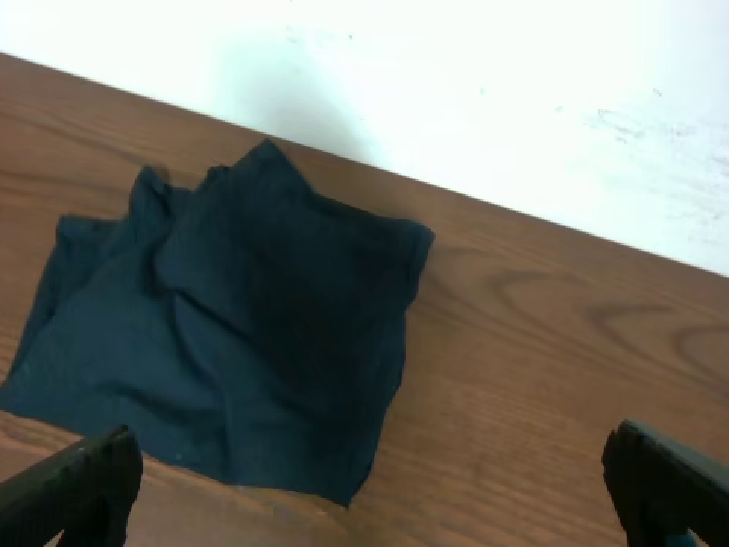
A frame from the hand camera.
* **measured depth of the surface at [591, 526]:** 405 millimeters.
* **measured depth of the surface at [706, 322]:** 525 millimeters.
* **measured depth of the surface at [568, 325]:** 492 millimeters.
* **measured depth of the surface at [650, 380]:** 480 millimeters.
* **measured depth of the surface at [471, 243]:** 518 millimeters.
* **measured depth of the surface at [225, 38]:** 449 millimeters.
